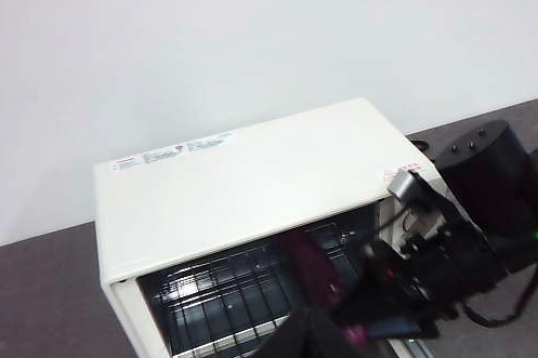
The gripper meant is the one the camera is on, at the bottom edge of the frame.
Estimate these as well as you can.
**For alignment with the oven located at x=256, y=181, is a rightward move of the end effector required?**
no

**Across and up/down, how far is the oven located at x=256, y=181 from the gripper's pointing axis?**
Move 0.056m to the left and 0.072m down.

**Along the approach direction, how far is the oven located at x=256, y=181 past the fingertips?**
0.416m more.

